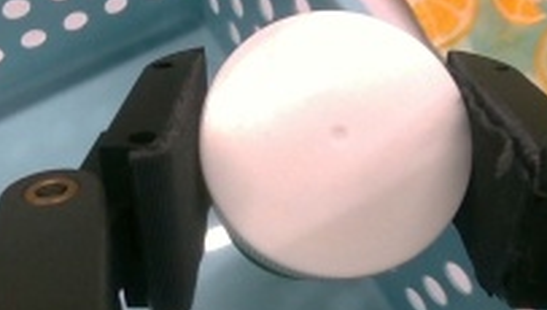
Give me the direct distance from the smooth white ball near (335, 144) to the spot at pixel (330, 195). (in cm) 0.7
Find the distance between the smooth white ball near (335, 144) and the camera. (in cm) 7.6
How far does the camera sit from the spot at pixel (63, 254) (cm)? 6.1
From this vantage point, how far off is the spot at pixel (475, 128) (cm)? 8.1
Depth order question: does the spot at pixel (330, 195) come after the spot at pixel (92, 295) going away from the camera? yes
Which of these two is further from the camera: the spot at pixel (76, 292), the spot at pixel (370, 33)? spot at pixel (370, 33)
